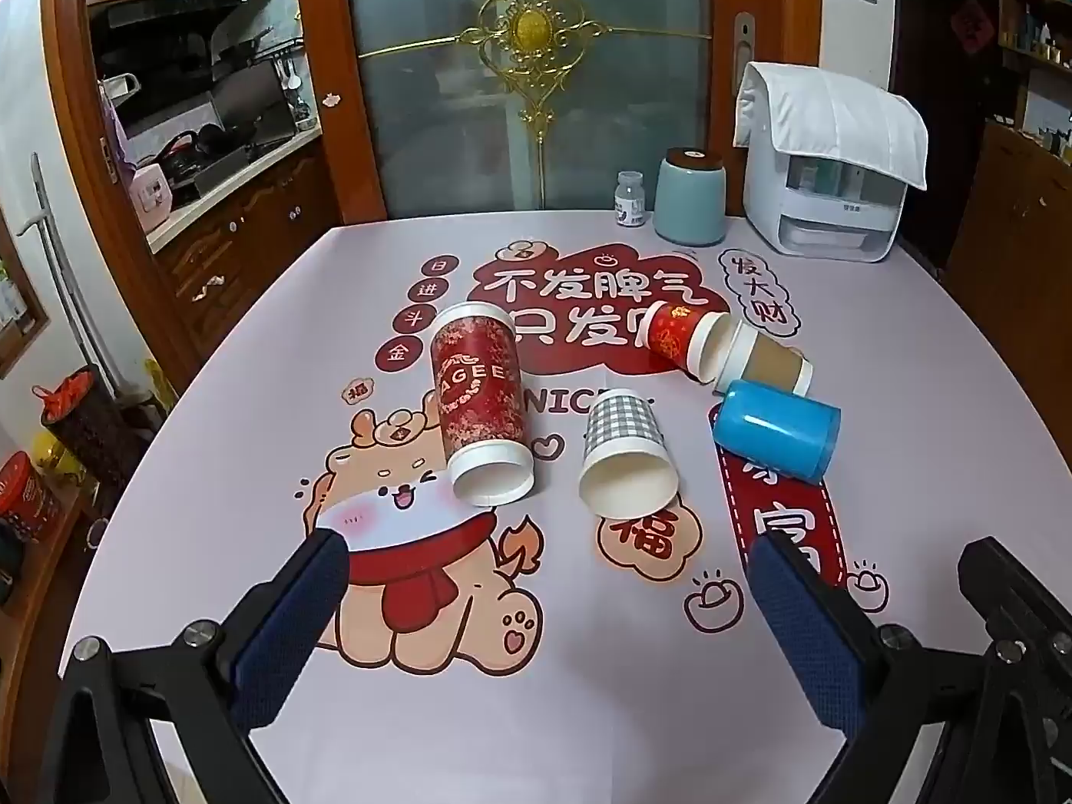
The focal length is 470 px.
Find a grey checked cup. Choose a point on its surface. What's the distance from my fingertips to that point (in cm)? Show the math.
Where the fingertips would meet: pixel (542, 522), depth ≈ 13.1 cm
Grey checked cup: pixel (625, 452), depth ≈ 31.1 cm
Forward = object depth − fingertip depth = 31.1 − 13.1 = 18.0 cm
Right of the fingertips ≈ 5.5 cm
Down from the fingertips ≈ 0.0 cm
Distance = √(forward² + right² + down²) = √(18.0² + 5.5² + 0.0²) = 18.8 cm
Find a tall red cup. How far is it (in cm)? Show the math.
Location: (479, 398)
Opposite edges: (437, 411), (523, 398)
Size in the image = √((523 − 437)² + (411 − 398)²) = 87 px
True size ≈ 6.8 cm
Depth = focal length × true size ÷ size in the image = 470 × 6.8 ÷ 87 = 36.7 cm
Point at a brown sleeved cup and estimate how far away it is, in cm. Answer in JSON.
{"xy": [765, 364], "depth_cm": 39.2}
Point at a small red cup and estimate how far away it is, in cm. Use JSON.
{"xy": [673, 335], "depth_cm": 43.7}
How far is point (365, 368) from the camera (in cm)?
50.0
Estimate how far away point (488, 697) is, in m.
0.258
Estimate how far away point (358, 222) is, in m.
0.827
